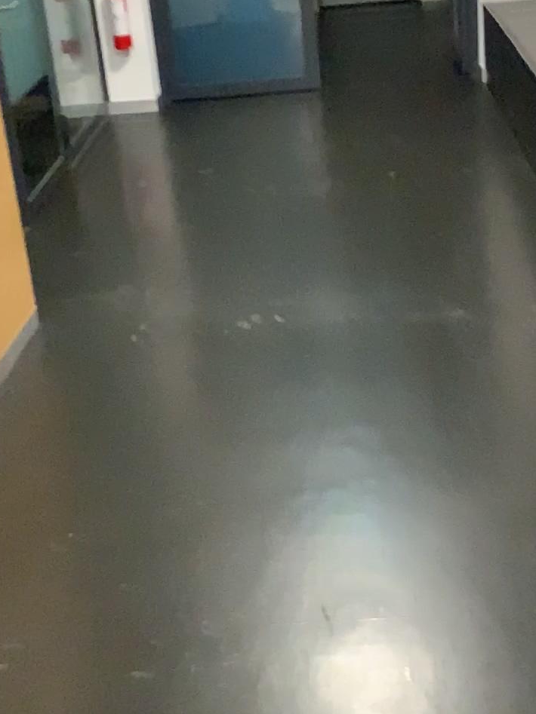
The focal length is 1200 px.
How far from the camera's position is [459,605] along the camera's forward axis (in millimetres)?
2549

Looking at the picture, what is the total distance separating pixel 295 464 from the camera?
324 cm

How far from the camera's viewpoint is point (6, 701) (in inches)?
94.4

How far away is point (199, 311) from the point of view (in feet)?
14.4

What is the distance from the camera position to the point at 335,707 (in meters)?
2.29

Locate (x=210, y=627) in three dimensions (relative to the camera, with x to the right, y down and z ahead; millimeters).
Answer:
(-118, 555, 2568)

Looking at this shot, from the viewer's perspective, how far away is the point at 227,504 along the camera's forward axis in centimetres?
307

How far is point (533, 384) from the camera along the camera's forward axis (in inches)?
139

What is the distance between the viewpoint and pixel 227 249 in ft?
16.3

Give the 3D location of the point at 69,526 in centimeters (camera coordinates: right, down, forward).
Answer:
(-49, 42, 306)

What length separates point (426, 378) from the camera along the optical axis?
366 cm
